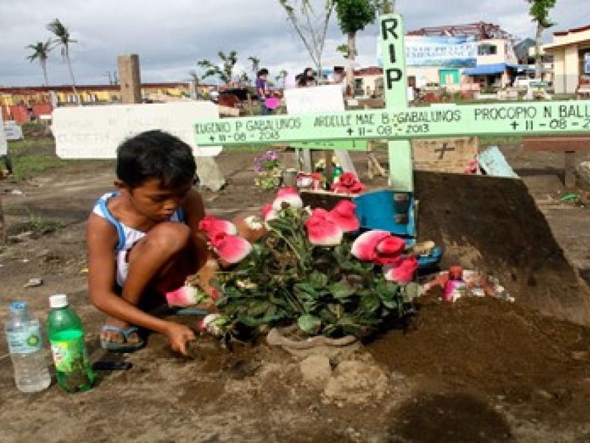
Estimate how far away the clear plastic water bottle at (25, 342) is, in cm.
268.9
